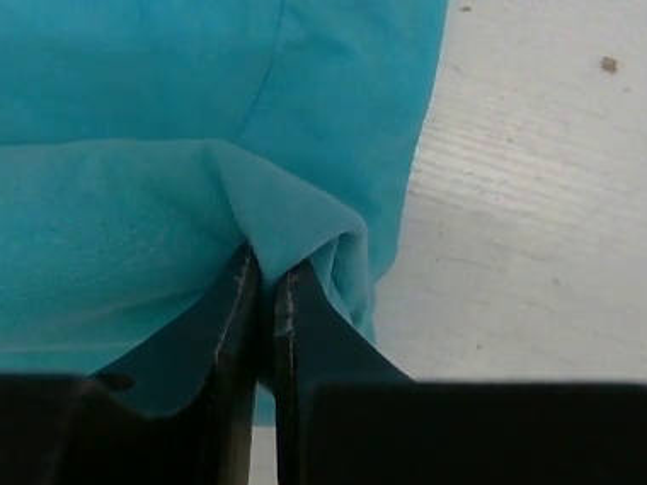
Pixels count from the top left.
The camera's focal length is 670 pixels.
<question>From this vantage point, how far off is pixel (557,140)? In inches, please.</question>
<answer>10 inches</answer>
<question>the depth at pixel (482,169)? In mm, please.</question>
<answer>247 millimeters</answer>
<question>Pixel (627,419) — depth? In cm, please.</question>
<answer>4 centimeters</answer>
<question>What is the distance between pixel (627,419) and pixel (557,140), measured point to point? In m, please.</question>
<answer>0.23 meters</answer>
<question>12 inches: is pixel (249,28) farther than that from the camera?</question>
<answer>no</answer>
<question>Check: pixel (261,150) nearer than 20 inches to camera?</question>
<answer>yes</answer>
